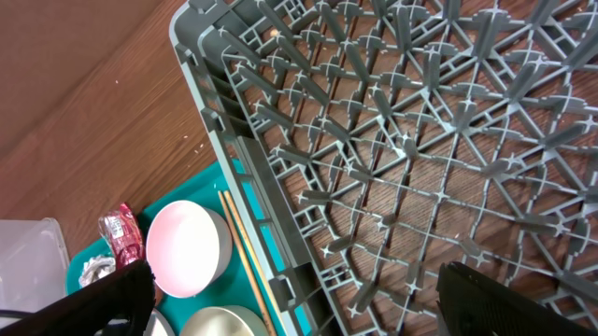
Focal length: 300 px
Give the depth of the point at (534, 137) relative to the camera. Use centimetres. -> About 27.9 cm.
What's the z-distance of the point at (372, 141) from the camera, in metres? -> About 0.338 m.
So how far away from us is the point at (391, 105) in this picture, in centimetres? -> About 33.5 cm.
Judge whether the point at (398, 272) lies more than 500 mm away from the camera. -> No.
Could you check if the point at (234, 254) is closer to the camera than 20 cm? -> No.
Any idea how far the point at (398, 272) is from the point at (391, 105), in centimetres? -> About 17.9 cm.
